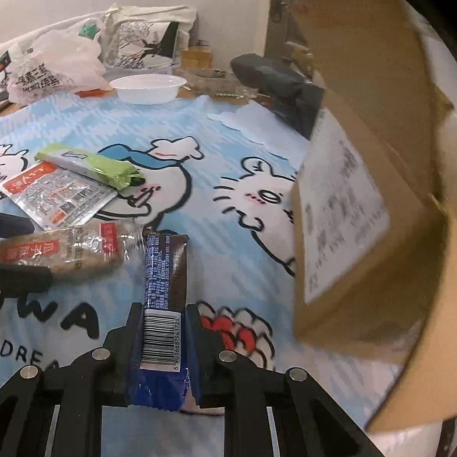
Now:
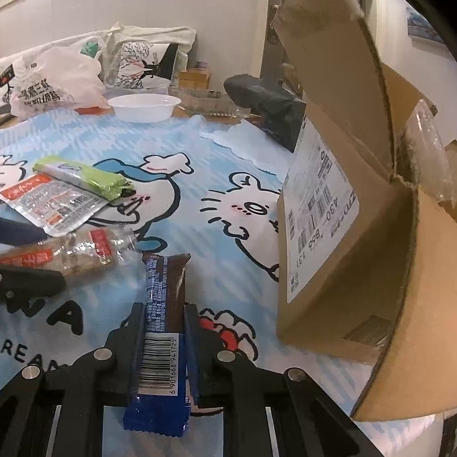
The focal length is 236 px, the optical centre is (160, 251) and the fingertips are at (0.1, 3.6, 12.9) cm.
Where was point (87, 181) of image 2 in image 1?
[93, 170]
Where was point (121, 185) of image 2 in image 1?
[129, 174]
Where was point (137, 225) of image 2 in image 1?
[148, 218]
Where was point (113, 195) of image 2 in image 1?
[122, 184]
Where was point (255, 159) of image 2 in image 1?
[267, 143]
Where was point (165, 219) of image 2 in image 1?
[178, 210]
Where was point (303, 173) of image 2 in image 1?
[323, 167]
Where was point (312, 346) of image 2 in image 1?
[327, 346]
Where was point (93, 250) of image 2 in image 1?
[99, 245]
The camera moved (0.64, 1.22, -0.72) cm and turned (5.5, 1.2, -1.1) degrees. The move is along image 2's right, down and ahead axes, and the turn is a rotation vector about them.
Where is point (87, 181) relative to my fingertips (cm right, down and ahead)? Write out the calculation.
In image 1: (93, 170)
Lens distortion: too large to triangulate
Depth ~ 21.1 cm
Right of the camera ~ -7.0 cm
Down from the camera ~ -6.7 cm
Offset = (right, down, depth) - fingertips = (-7.0, -6.7, 21.1) - (0.1, 3.6, 12.9) = (-7.1, -10.3, 8.2) cm
Is that point where the fingertips would close? no
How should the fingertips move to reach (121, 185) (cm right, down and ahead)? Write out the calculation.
In image 1: (129, 174)
Lens distortion: too large to triangulate
Depth ~ 21.3 cm
Right of the camera ~ -3.7 cm
Down from the camera ~ -6.2 cm
Offset = (right, down, depth) - fingertips = (-3.7, -6.2, 21.3) - (0.1, 3.6, 12.9) = (-3.8, -9.8, 8.4) cm
Is that point where the fingertips would close? no
